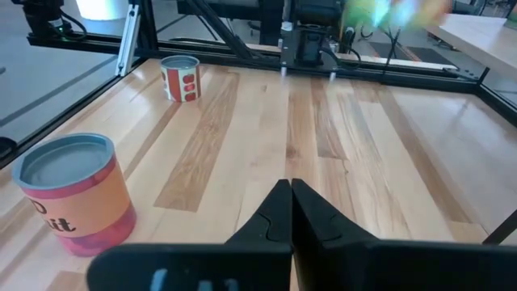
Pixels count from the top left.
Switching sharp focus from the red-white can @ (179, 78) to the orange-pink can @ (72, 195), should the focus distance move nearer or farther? nearer
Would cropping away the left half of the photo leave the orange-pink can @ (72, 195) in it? no
